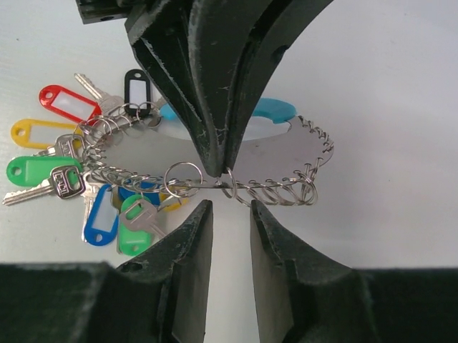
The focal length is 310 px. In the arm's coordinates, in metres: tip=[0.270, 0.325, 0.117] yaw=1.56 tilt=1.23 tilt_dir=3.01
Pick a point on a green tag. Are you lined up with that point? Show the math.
Green tag: pixel (28, 168)
Going straight down, the gripper lands at: (188, 234)
Offset right in the picture: about -0.120 m
Offset up in the picture: about 0.042 m
Picture right, in the arm's axes = (cos(yaw), sin(yaw)) = (cos(1.56), sin(1.56)) = (0.011, 1.000)
Picture up, in the arm's axes = (-sin(yaw), cos(yaw)) = (-1.000, 0.011)
Move = offset right * picture right + offset up * picture up = -0.120 * (0.011, 1.000) + 0.042 * (-1.000, 0.011) = (-0.043, -0.120) m
Target = tip + move = (0.270, 0.325) + (-0.043, -0.120) = (0.227, 0.205) m
Distance to move = sqrt((-0.043)^2 + (-0.120)^2) = 0.127 m
Lined up (within 0.02 m)? 0.127 >= 0.02, so no
